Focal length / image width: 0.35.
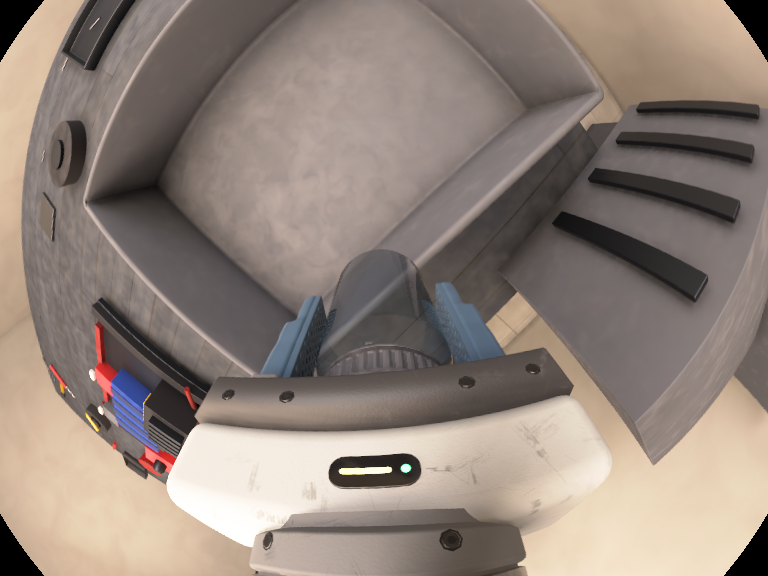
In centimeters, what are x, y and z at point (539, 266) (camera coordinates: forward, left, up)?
(36.2, -23.7, 3.3)

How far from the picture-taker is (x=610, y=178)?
28.1cm

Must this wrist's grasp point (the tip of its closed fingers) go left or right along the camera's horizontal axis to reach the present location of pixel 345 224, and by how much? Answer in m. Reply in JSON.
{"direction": "left", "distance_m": 0.057}

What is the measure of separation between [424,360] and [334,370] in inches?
1.39

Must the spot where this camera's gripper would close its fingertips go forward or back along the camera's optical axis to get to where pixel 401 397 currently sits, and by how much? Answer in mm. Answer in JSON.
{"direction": "back", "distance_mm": 98}

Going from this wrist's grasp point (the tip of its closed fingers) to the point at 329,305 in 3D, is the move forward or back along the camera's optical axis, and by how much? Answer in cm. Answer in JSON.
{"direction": "forward", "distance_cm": 22.5}

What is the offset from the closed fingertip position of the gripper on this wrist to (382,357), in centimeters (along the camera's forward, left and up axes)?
(-6.6, -0.2, -1.6)

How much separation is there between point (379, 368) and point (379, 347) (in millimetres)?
13

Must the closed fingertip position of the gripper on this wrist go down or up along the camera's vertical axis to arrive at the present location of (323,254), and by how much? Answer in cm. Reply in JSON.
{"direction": "up", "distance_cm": 6.4}

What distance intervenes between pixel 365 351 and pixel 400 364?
17mm

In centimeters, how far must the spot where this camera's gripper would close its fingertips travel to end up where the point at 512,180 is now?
17.5

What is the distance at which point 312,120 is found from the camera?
33.4 centimetres

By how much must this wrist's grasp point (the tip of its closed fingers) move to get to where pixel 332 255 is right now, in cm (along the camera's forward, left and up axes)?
(26.1, 8.0, 6.2)

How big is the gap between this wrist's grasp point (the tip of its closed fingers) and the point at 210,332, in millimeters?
258

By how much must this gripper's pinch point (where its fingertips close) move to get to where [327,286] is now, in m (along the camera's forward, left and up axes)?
(0.284, 0.093, 0.012)

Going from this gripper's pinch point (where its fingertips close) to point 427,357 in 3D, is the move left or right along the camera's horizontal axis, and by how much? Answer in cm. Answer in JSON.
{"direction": "right", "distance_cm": 2.0}

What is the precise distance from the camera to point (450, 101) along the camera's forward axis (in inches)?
12.82

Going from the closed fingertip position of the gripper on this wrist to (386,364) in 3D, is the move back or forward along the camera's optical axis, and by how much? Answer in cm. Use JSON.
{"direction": "back", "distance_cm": 7.2}

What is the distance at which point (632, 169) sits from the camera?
0.849 feet

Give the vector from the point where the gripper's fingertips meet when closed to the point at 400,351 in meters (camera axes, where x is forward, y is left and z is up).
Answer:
(-0.064, -0.009, -0.014)
